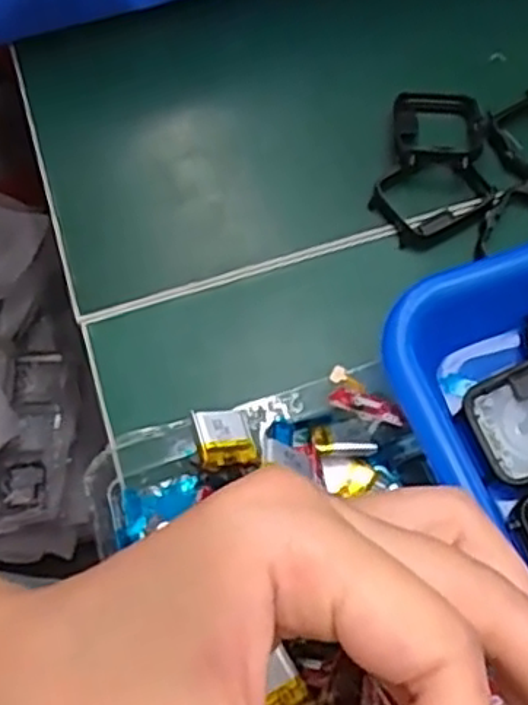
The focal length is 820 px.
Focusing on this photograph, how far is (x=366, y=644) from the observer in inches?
5.72

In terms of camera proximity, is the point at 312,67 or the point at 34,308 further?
the point at 34,308

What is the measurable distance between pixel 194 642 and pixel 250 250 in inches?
8.02

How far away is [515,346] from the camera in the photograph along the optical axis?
0.949ft

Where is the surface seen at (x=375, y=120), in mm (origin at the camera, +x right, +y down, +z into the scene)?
(50, -105, 361)

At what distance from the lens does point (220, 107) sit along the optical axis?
1.275ft

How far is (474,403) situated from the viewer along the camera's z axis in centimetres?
27.5

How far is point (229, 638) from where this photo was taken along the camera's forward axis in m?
0.145

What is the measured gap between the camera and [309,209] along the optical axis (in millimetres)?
336

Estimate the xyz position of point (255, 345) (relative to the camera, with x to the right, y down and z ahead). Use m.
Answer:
(-0.003, -0.003, 0.325)

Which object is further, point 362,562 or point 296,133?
point 296,133

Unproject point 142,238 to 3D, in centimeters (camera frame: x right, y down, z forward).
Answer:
(-5.0, -4.7, 33.4)

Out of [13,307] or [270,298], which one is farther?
[13,307]

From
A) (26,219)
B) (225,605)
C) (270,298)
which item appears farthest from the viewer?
(26,219)

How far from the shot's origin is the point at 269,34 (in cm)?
39.9

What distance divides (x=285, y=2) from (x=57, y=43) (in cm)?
11.5

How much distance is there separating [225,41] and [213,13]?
15 mm

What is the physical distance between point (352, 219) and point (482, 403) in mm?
100

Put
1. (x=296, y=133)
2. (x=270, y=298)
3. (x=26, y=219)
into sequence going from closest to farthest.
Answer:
(x=270, y=298), (x=296, y=133), (x=26, y=219)

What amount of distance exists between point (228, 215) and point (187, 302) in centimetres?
4.2

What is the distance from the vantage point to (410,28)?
15.29 inches

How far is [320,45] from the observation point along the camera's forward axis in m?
0.396
